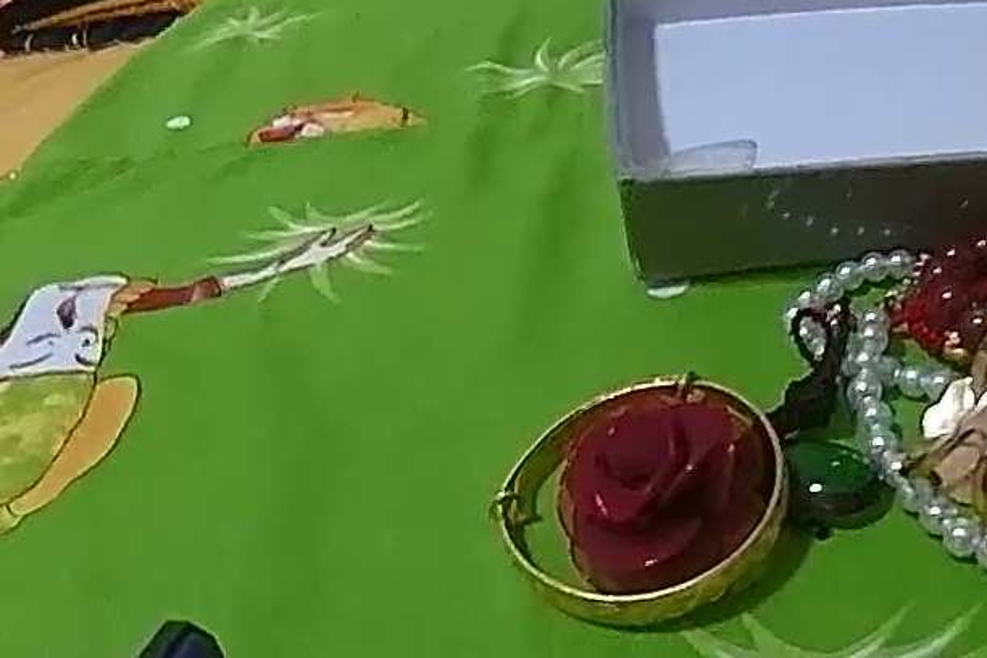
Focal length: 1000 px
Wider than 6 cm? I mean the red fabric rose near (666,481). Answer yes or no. no
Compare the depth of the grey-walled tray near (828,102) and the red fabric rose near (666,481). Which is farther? The grey-walled tray, it's more distant.
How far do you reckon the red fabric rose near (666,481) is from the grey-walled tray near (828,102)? About 0.19 m.
